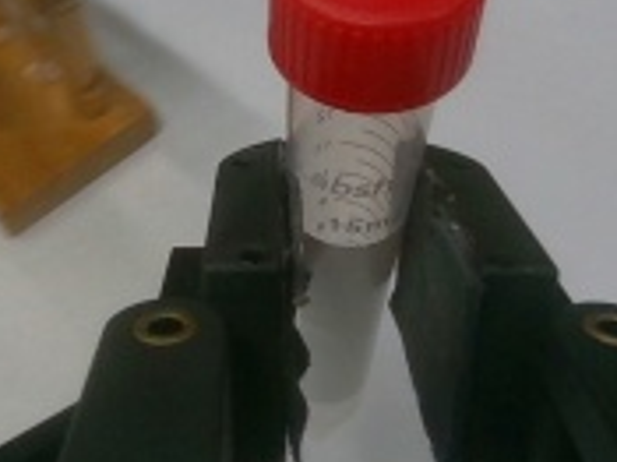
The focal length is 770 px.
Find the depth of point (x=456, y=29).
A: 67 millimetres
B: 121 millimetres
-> A
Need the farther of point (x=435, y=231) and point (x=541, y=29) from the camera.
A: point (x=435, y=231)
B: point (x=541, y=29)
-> B
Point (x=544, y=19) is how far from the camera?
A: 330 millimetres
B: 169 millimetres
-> A
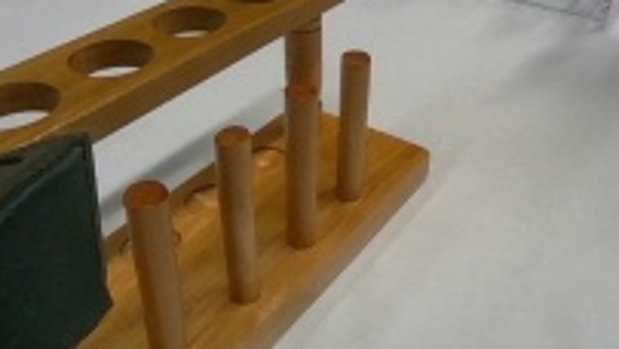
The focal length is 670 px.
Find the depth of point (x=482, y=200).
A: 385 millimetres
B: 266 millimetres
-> B
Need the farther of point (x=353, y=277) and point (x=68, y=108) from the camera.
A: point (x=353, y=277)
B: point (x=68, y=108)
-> A
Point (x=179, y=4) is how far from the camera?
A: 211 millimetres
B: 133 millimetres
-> A
